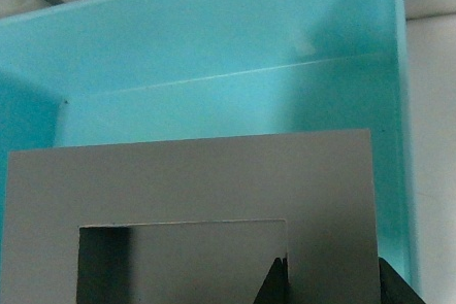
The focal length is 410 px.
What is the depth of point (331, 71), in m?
0.299
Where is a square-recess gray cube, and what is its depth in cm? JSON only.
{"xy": [141, 245], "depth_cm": 10.9}
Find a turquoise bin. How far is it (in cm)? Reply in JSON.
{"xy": [280, 42], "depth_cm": 28.4}
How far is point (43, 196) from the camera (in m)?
0.097
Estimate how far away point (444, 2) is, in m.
0.271
